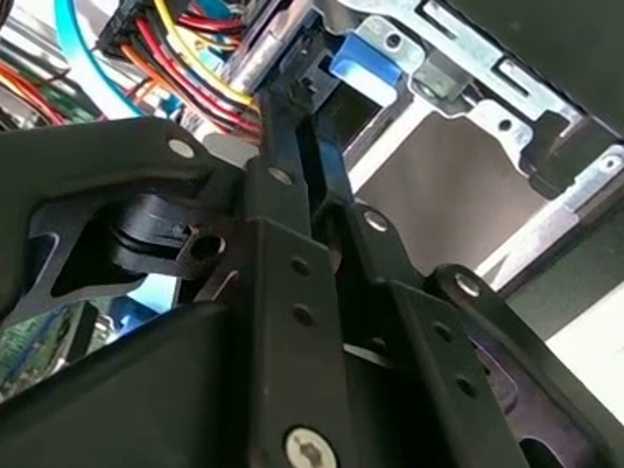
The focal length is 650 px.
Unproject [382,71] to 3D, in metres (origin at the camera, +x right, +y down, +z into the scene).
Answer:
(0.016, -0.038, 0.152)

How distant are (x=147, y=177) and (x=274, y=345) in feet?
0.14

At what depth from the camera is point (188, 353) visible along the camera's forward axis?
0.08m

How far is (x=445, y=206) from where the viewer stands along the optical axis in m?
0.25

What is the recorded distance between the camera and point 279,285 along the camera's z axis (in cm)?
8.9

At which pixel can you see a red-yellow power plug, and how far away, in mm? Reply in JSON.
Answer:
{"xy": [167, 28], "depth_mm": 157}

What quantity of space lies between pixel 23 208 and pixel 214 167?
44 mm

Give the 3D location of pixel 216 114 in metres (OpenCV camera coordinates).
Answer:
(-0.025, -0.031, 0.165)

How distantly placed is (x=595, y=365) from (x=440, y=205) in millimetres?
242

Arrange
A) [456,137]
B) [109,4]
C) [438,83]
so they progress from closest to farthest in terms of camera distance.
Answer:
1. [438,83]
2. [456,137]
3. [109,4]

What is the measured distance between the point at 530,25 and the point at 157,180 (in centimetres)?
8.3

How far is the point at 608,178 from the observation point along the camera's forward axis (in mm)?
162

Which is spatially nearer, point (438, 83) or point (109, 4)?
point (438, 83)

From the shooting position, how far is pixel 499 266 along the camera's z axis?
0.18m

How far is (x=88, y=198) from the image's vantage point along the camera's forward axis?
3.65 inches

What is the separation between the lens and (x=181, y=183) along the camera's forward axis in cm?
11.1

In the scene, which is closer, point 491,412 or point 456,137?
point 491,412

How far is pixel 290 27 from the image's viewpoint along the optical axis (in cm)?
16.3
